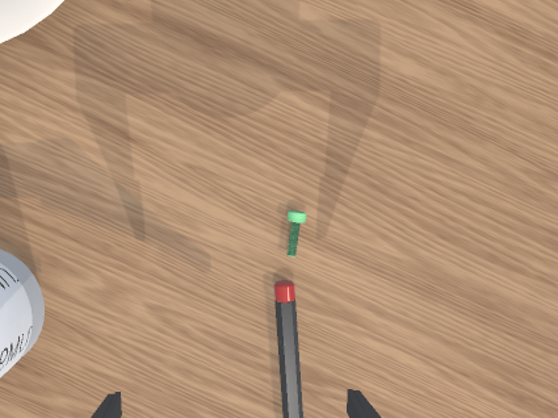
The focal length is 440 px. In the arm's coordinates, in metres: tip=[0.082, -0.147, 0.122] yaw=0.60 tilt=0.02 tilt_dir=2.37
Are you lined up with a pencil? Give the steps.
Pencil: pixel (289, 359)
Where the gripper would land: (233, 324)
Offset right in the image ≈ 0.029 m
Offset up in the image ≈ -0.015 m
Image right, in the arm's axes = (cos(yaw), sin(yaw)) = (cos(0.60), sin(0.60)) = (0.825, 0.565)
Image up, in the arm's axes = (-sin(yaw), cos(yaw)) = (-0.565, 0.825)
Move = offset right × image right + offset up × image up = 0.029 × (0.825, 0.565) + (-0.015) × (-0.565, 0.825) = (0.032, 0.004) m
Target = tip + move = (0.082, -0.147) + (0.032, 0.004) = (0.114, -0.143) m
Distance to move = √(0.032² + 0.004²) = 0.032 m
Lined up (within 0.02 m)? 0.032 ≥ 0.02, so no
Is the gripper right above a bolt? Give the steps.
Bolt: pixel (294, 230)
Where the gripper would land: (233, 324)
Offset right in the image ≈ 0.032 m
Offset up in the image ≈ 0.052 m
Image right, in the arm's axes = (cos(yaw), sin(yaw)) = (cos(0.60), sin(0.60)) = (0.825, 0.565)
Image up, in the arm's axes = (-sin(yaw), cos(yaw)) = (-0.565, 0.825)
Move = offset right × image right + offset up × image up = 0.032 × (0.825, 0.565) + 0.052 × (-0.565, 0.825) = (-0.003, 0.061) m
Target = tip + move = (0.082, -0.147) + (-0.003, 0.061) = (0.079, -0.086) m
Distance to move = √((-0.003)² + 0.061²) = 0.061 m
Lined up (within 0.02 m)? 0.061 ≥ 0.02, so no
